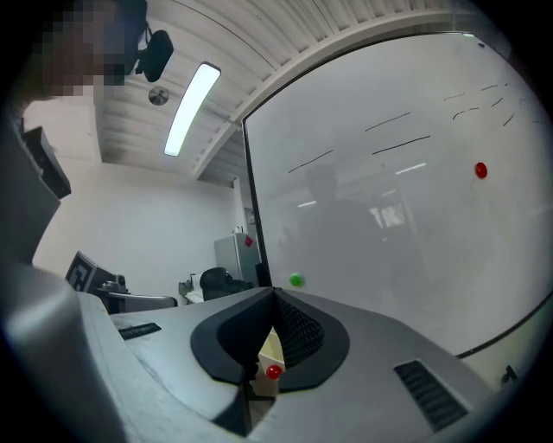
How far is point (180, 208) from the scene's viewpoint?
7.316 feet

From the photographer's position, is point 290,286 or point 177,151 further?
point 177,151

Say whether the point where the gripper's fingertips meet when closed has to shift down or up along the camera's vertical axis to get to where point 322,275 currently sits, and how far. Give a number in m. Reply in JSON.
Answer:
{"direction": "down", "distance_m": 0.078}

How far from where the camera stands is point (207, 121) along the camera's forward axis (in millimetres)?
1621

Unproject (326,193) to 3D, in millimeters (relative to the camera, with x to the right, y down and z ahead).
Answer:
(121, -66, 300)

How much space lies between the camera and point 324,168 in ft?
1.000

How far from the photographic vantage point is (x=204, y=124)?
1.643 m

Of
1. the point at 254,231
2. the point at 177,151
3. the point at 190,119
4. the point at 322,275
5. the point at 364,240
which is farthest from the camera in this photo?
the point at 254,231

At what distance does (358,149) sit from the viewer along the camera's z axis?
25.6 centimetres

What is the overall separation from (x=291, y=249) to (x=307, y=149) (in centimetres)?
28.2

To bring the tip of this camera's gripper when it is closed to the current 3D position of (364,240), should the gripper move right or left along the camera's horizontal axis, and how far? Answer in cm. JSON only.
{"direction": "right", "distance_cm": 19.2}

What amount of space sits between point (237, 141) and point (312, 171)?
2471 millimetres

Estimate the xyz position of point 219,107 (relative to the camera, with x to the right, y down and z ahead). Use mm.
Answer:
(-809, -1626, 1450)

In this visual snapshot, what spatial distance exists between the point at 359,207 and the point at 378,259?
0.381ft

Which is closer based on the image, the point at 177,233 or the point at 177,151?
the point at 177,151

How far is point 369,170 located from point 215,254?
2.760m

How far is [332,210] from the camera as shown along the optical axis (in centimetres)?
28.9

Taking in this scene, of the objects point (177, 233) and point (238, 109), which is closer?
point (238, 109)

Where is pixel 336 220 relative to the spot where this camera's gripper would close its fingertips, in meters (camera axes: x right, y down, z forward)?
(0.145, -0.054, 0.175)

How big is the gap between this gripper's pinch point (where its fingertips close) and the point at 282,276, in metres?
0.271

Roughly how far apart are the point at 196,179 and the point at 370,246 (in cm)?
325.5

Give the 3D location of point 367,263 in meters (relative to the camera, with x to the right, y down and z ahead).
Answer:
(0.192, 0.090, 0.234)

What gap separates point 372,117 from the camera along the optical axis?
0.751ft

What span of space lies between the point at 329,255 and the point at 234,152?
111.32 inches

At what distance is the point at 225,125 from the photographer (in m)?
1.720

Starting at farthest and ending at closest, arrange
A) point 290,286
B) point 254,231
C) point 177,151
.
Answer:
1. point 254,231
2. point 177,151
3. point 290,286

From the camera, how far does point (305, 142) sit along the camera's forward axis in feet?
1.115
